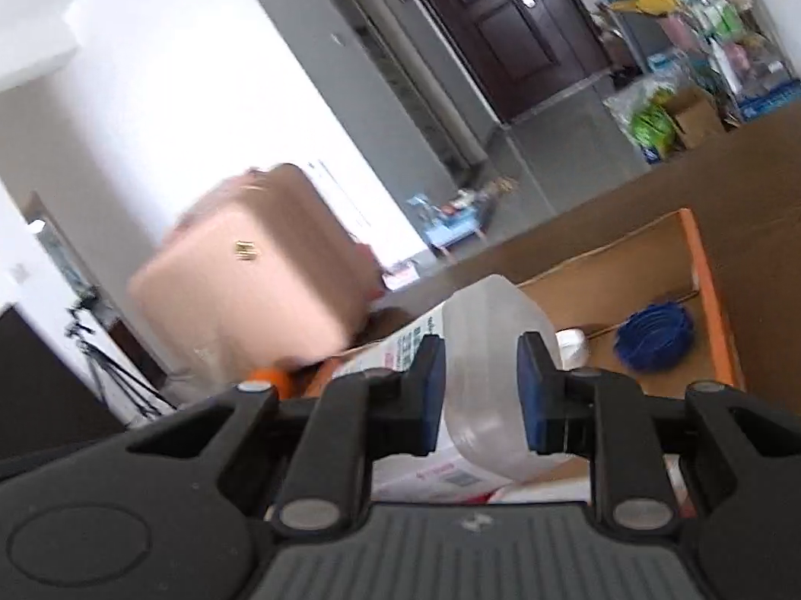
The gripper's maximum opening is 8 centimeters. Is the blue cap at column 657, row 326 narrow enough to go between the fingers?
a: No b: Yes

b: Yes

Which direction, right or left, would a robot push the translucent plastic container at column 486, row 366 to get it to the blue cap at column 657, row 326?
a: left b: right

b: right

Someone wants to drag the open cardboard box at column 710, row 298 to the translucent plastic container at column 486, row 366. Do they drag it right or left in the picture?
a: right b: left

b: left

Does sliding the translucent plastic container at column 486, row 366 across to the open cardboard box at column 710, row 298 bring it closer to the camera or take it farther from the camera?
a: farther b: closer

a: farther

is the blue cap at column 657, row 326 farther from the camera than the translucent plastic container at column 486, row 366 or closer? pick one please
a: closer b: farther

b: farther

